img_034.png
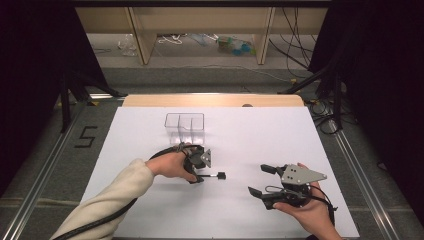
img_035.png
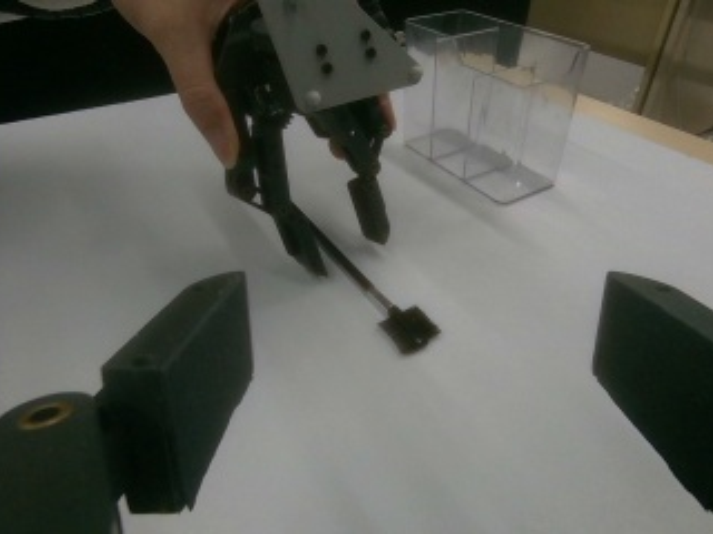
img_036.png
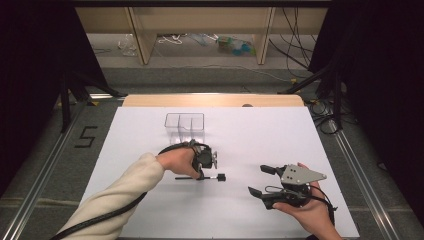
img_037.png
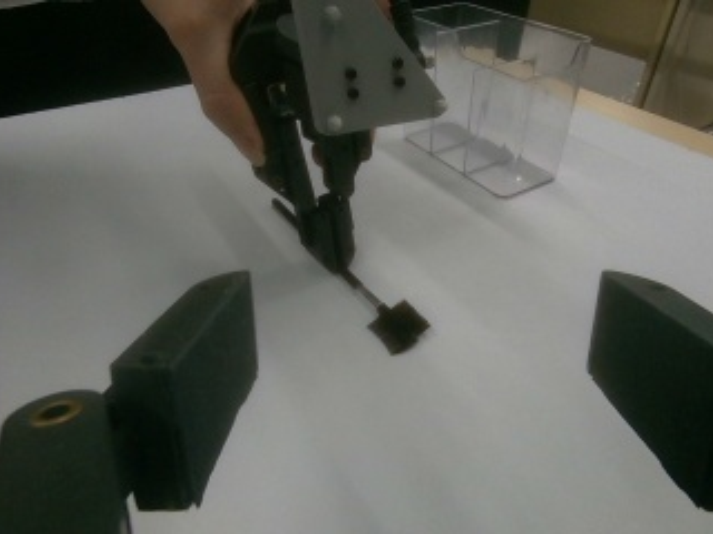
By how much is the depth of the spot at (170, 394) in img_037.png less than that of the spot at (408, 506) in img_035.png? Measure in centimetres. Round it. 12 cm
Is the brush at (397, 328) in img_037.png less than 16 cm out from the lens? no
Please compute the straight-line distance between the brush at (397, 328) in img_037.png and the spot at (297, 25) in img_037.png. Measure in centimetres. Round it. approximately 15 cm
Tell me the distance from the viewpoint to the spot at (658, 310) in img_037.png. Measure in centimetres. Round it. approximately 8 cm
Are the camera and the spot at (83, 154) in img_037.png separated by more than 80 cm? no
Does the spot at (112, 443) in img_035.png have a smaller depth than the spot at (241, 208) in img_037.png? yes
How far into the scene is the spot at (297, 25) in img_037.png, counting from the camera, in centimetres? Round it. approximately 17 cm
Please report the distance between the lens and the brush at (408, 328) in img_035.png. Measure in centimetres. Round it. approximately 25 cm
